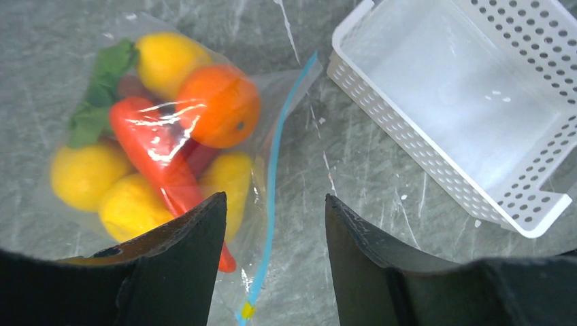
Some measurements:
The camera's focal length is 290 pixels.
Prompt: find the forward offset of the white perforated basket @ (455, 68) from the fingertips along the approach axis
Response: About 25.9cm.

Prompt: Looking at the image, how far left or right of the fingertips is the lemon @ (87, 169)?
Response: Estimate: 18.2cm to the left.

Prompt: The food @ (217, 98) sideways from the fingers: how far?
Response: 5.4cm to the left, more or less.

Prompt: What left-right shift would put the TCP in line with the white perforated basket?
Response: About 22.2cm to the right.

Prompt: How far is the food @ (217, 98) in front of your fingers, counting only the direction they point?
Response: Roughly 11.8cm.

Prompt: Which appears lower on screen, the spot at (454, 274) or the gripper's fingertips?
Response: The spot at (454, 274) is lower in the photo.

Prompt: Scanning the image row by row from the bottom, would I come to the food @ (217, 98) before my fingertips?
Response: No.

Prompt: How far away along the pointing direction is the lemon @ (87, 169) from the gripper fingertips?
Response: Something like 8.6cm.

